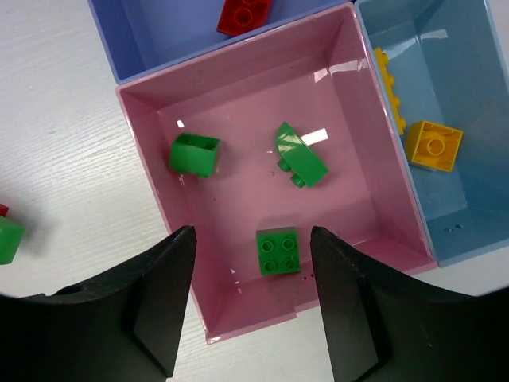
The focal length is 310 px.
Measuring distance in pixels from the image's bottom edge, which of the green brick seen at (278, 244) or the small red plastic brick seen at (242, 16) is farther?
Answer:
the small red plastic brick
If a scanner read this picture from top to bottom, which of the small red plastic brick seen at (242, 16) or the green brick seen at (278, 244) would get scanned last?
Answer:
the green brick
